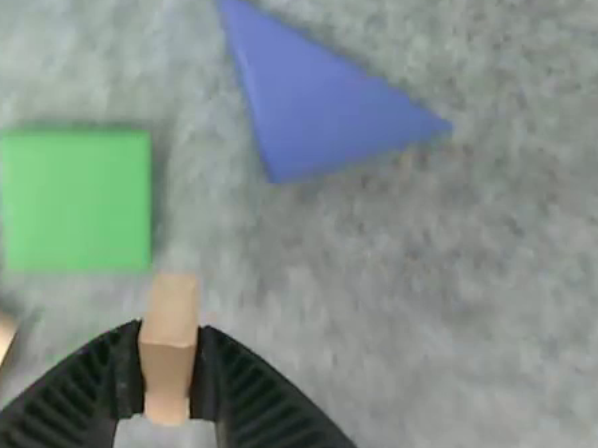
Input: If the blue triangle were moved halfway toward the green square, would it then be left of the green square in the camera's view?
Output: no
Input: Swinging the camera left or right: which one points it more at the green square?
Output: left
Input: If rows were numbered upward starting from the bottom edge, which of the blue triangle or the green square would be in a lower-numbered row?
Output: the green square
